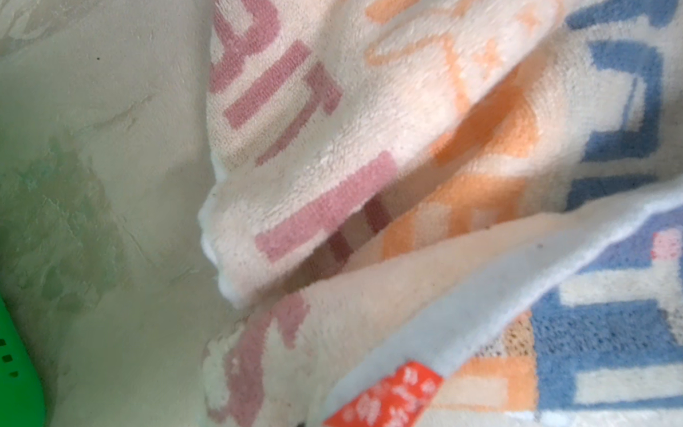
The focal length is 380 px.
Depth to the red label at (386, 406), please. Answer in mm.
80 millimetres
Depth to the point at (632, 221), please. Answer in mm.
117 millimetres
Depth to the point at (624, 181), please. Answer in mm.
131 millimetres
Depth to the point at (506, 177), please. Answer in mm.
116 millimetres
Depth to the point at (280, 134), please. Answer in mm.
143 millimetres
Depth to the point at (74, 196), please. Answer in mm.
181 millimetres
